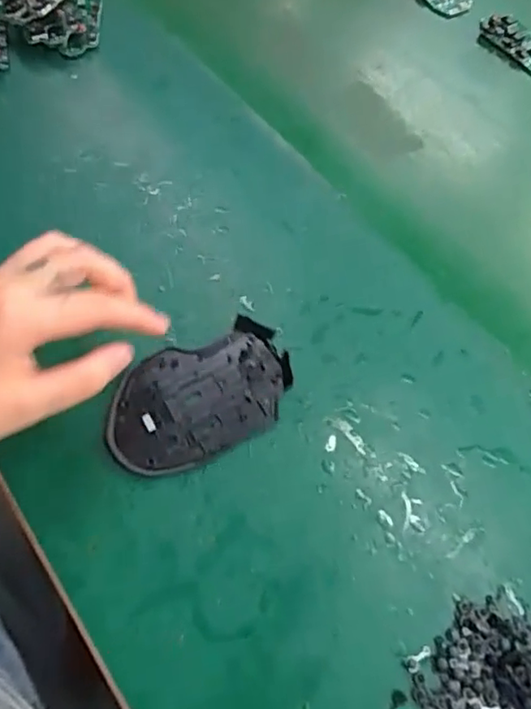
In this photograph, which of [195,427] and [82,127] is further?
[82,127]

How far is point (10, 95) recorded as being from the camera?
0.46 meters

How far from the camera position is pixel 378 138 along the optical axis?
1.547ft

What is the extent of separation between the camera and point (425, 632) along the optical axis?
32.7 centimetres

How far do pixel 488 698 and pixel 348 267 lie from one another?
0.26m

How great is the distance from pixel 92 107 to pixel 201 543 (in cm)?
35.2

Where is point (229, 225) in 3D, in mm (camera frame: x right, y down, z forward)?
(-27, -99, 421)

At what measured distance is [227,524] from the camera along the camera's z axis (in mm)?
340

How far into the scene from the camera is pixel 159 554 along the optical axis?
0.33 meters

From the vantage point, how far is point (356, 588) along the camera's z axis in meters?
0.33

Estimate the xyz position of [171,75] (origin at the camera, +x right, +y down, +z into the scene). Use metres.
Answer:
(-0.084, -0.252, 0.482)

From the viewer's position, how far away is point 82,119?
17.74 inches

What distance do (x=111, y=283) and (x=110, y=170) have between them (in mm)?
165

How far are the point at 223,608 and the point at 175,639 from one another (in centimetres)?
2.7

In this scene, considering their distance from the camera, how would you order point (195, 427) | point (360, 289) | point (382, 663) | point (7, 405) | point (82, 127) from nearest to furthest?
point (7, 405) < point (382, 663) < point (195, 427) < point (360, 289) < point (82, 127)

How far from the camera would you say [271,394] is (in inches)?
14.50

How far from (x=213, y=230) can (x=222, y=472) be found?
0.18 m

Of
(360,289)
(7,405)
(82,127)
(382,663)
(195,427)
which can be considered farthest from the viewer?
(82,127)

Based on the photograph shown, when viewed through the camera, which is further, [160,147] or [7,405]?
[160,147]

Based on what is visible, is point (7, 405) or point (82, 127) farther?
point (82, 127)

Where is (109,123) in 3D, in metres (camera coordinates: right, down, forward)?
(-0.129, -0.192, 0.450)

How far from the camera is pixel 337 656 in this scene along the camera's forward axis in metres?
0.32

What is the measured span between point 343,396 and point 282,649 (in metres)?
0.14
